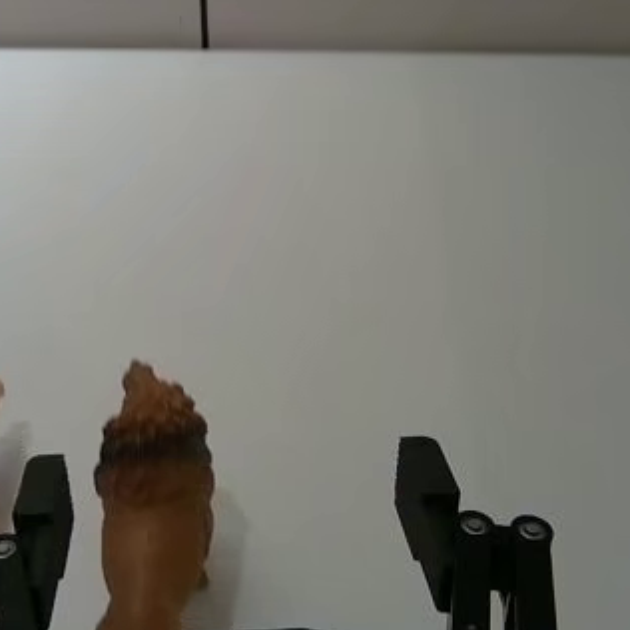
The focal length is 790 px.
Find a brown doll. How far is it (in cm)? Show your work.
Pixel: (154, 475)
Edges: (105, 509), (210, 508)
Size in pixels = √((210 − 105)² + (509 − 508)²) = 105 px
Real size ≈ 2.9 cm
Depth = focal length × real size ÷ size in pixels = 790 × 2.9 ÷ 105 = 21.8 cm
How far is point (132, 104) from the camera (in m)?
0.47
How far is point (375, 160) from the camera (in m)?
0.42
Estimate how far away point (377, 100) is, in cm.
46.2
